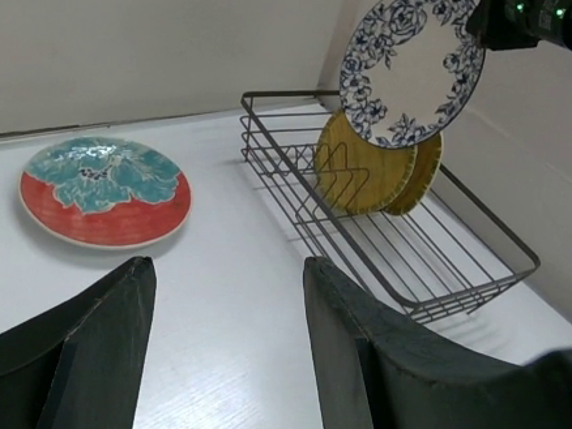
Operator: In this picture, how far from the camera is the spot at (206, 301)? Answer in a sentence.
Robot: From the viewpoint of this photo, the spot at (206, 301) is 582 mm away.
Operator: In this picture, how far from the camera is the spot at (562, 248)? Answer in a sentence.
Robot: From the viewpoint of this photo, the spot at (562, 248) is 804 mm away.
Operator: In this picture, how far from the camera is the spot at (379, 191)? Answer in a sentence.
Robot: From the viewpoint of this photo, the spot at (379, 191) is 731 mm away.
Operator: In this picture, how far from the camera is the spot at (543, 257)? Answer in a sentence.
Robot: From the viewpoint of this photo, the spot at (543, 257) is 825 mm away.
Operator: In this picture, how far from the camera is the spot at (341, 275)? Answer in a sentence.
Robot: From the viewpoint of this photo, the spot at (341, 275) is 124 mm away.
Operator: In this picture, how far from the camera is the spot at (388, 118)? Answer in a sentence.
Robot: From the viewpoint of this photo, the spot at (388, 118) is 663 mm away.
